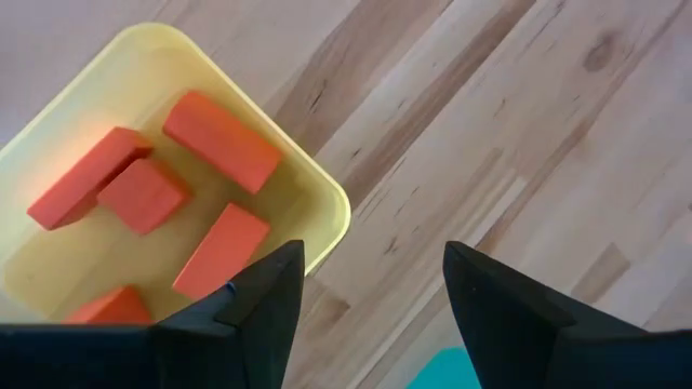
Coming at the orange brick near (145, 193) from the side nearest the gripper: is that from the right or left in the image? right
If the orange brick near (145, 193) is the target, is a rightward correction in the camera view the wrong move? yes
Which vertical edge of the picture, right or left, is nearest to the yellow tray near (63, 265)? left
